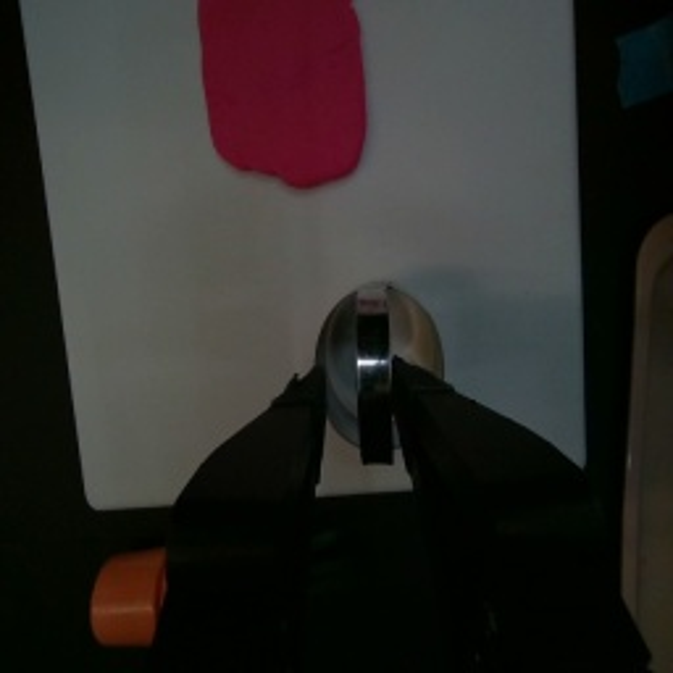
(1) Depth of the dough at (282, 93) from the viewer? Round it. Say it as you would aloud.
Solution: nineteen centimetres
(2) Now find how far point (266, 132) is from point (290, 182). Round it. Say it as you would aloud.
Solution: two centimetres
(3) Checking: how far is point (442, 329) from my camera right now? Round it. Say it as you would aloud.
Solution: twenty centimetres
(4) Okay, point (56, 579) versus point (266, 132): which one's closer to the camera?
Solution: point (266, 132)
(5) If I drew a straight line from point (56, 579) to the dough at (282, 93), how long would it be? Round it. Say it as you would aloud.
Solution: twenty-four centimetres
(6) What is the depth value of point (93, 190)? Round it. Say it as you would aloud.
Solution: twenty-one centimetres
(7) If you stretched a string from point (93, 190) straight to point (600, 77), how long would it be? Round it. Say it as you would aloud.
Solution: twenty-five centimetres
